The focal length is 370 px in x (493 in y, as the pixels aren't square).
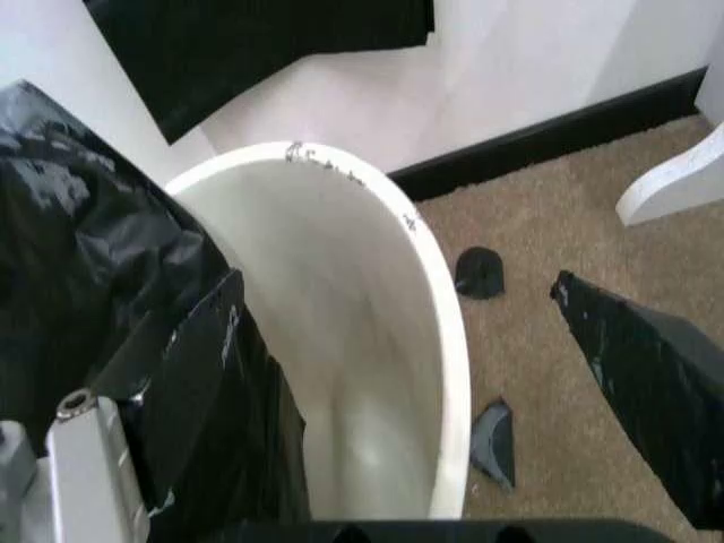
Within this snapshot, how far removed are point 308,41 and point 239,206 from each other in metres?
0.192

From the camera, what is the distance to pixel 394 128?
0.487 metres

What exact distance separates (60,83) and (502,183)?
561mm

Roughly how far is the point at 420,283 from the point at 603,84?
17.79 inches

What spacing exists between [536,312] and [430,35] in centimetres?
27.2

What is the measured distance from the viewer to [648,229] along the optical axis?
45.2 cm

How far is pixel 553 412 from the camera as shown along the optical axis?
0.388 meters

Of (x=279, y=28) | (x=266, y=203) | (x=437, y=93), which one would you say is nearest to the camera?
(x=266, y=203)

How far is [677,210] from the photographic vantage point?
1.484ft

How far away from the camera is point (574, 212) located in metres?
0.488

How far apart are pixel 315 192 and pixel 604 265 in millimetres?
385

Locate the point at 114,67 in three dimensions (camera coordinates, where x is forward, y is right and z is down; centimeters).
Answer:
(40.6, -27.1, -17.2)

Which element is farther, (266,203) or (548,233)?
(548,233)

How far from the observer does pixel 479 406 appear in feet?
1.336

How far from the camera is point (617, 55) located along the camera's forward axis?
45.4 cm

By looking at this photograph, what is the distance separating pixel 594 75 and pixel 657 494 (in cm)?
36.7

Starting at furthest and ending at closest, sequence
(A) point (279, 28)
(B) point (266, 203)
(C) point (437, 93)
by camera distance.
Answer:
1. (C) point (437, 93)
2. (A) point (279, 28)
3. (B) point (266, 203)

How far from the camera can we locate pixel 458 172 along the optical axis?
1.746 ft

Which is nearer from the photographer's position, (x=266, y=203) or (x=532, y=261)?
(x=266, y=203)

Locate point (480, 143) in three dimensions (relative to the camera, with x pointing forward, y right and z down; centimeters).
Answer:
(51.3, 16.9, -13.7)

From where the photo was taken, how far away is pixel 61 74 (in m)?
0.404

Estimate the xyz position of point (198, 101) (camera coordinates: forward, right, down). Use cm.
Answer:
(39.3, -17.1, -13.8)

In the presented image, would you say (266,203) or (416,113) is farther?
(416,113)
